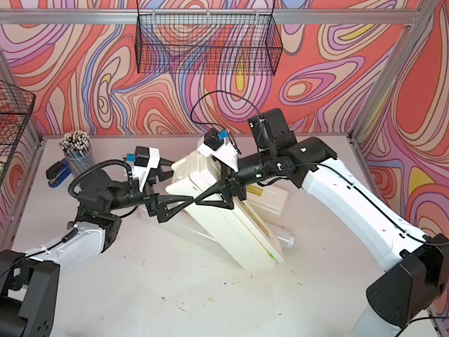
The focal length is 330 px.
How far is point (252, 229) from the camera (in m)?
0.730
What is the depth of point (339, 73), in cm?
107.4
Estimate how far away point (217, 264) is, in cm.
92.3
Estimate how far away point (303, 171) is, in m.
0.543
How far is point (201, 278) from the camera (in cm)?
89.5
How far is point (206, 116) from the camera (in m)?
1.208
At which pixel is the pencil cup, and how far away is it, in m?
(75, 146), 0.950 m
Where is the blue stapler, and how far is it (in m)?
(55, 172), 1.066 m
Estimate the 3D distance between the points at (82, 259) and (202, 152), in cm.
29.5
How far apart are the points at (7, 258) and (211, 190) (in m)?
0.366
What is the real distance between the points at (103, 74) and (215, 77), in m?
0.364
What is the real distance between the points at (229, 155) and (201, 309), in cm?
43.1
